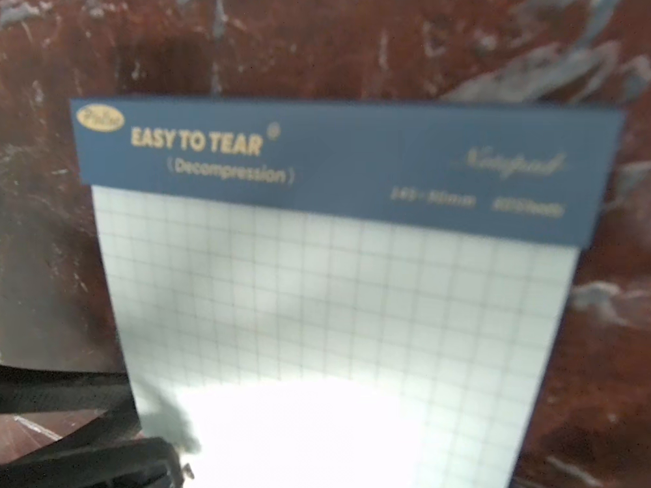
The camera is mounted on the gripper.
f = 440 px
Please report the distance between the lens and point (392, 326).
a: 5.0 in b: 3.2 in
b
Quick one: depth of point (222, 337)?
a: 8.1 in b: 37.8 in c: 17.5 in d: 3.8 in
d
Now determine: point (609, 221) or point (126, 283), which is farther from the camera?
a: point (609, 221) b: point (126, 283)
b
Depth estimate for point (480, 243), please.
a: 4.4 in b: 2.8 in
b
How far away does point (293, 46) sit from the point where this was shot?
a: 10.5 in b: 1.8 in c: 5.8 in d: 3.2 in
d
